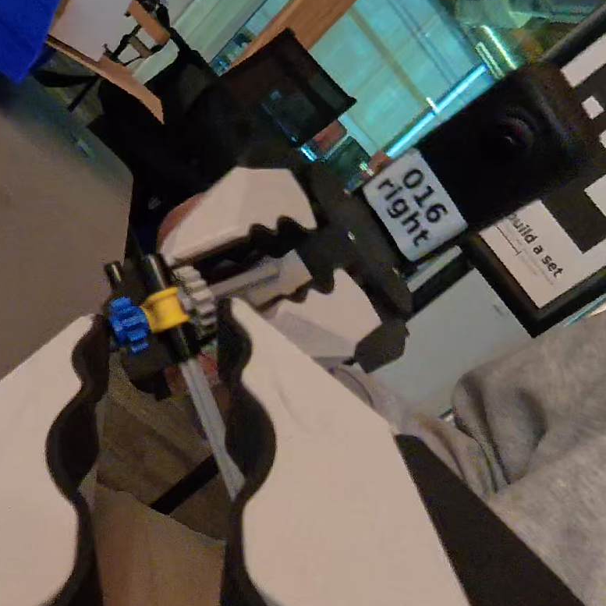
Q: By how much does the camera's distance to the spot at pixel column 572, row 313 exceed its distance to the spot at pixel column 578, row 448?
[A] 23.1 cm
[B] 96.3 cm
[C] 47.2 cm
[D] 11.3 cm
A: C
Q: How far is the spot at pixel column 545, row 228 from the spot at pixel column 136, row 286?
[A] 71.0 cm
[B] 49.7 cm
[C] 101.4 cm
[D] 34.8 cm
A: A
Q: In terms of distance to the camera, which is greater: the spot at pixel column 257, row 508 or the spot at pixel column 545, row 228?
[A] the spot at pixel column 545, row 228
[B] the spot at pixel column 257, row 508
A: A
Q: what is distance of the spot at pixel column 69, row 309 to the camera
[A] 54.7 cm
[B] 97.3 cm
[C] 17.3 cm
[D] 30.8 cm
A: D
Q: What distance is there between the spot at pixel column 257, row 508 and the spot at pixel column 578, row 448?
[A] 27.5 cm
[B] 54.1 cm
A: A
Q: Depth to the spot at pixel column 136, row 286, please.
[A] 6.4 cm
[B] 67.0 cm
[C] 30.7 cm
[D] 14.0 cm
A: D
